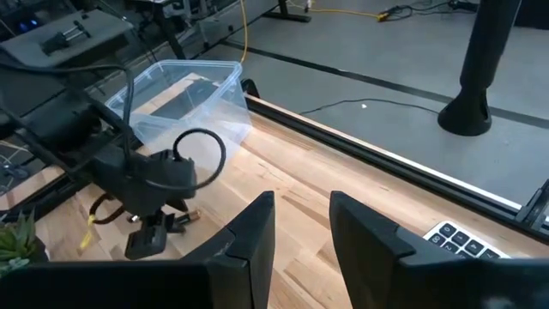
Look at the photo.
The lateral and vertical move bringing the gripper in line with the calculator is 20.9 cm to the right and 16.8 cm down.
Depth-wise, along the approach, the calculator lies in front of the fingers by 20.5 cm.
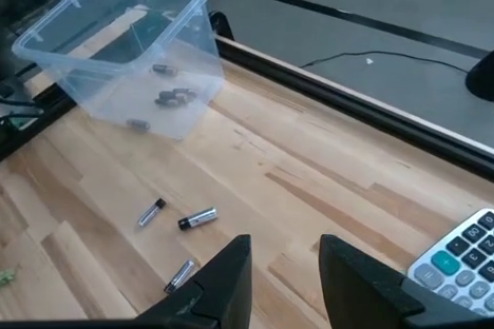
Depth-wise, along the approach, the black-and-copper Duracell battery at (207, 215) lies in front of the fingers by 28.5 cm.
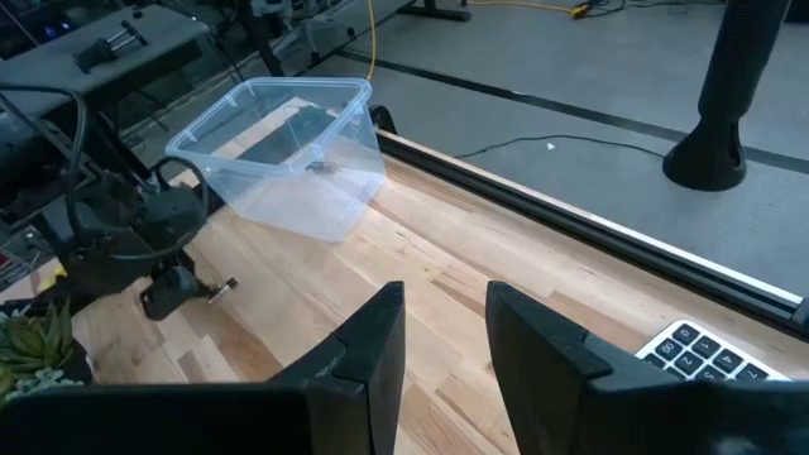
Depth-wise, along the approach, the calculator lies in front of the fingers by 18.8 cm.
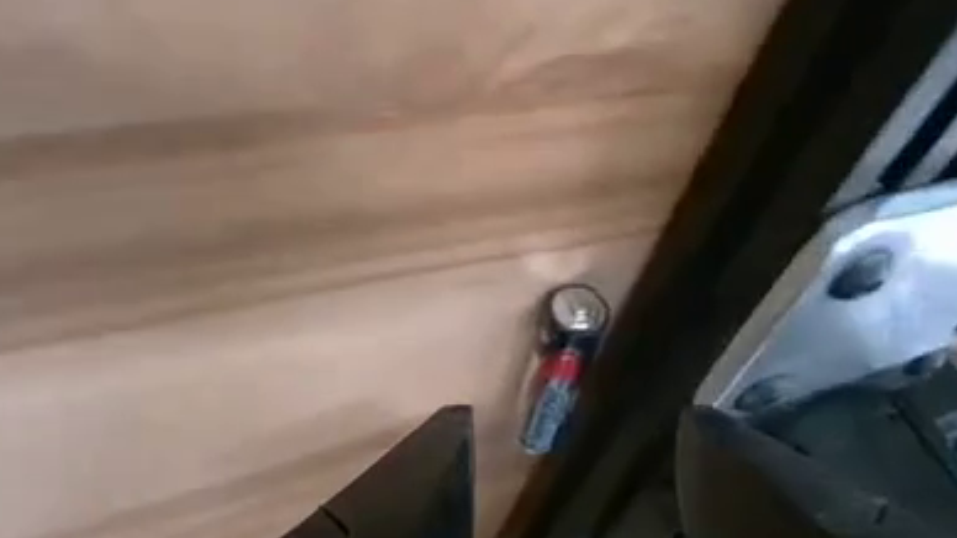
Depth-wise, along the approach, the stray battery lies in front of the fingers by 2.5 cm.
